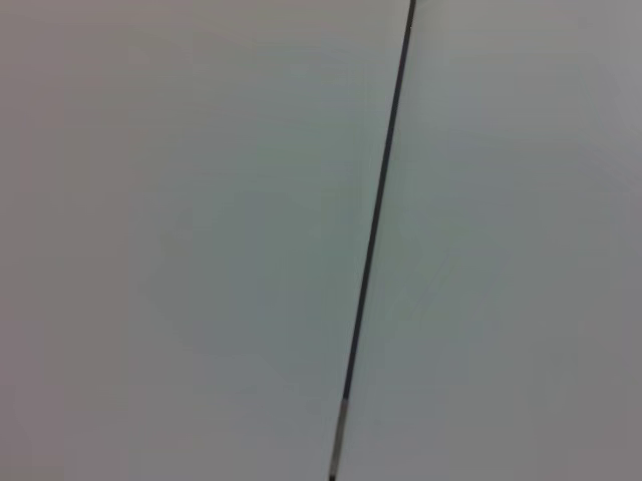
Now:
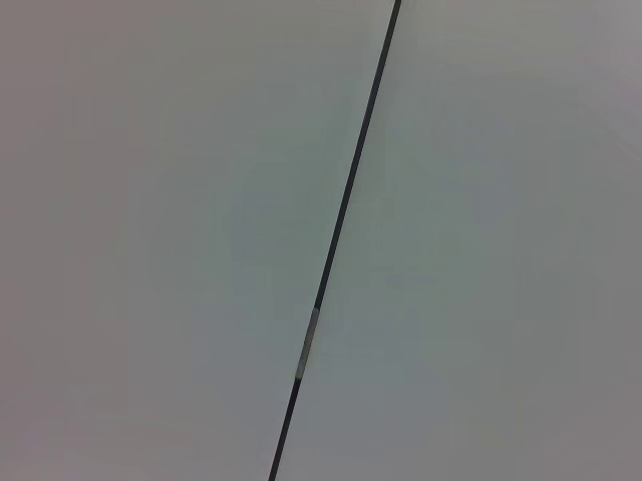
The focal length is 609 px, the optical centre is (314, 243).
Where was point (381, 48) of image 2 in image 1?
[383, 135]
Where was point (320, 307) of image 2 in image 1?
[348, 397]
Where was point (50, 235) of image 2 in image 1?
[75, 349]
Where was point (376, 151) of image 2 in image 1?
[389, 235]
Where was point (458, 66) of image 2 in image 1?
[461, 144]
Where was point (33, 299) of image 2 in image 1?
[62, 415]
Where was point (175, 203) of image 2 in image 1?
[194, 305]
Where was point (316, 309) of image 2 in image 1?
[345, 399]
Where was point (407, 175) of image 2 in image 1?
[422, 256]
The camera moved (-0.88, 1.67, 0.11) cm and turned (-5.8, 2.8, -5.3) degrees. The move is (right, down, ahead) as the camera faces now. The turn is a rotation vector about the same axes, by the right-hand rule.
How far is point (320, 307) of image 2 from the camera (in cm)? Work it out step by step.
Same point in image 1: (348, 397)
Lens distortion: small
Without the rotation = (348, 397) rotated by (5.8, -2.8, 5.3) degrees = (307, 334)
Shift in y = 334 - 307 = 27 px
Pixels from centre = 334 - 243 = 91 px
Depth = (focal length · move down - pixels from centre · move ahead) / shift = (609 · 1.67 - 91 · 0.11) / 27 = (1017.03 - 10.01) / 27 = 1007.02 / 27 = 37.3 cm
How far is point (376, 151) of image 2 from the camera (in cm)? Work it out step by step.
Same point in image 1: (389, 235)
Lens distortion: small
Without the rotation = (389, 235) rotated by (5.8, -2.8, 5.3) degrees = (363, 179)
Shift in y = 179 - 151 = 28 px
Pixels from centre = 179 - 243 = -64 px
Depth = (focal length · move down - pixels from centre · move ahead) / shift = (609 · 1.67 - (-64) · 0.11) / 28 = (1017.03 - (-7.04)) / 28 = 1024.07 / 28 = 36.6 cm
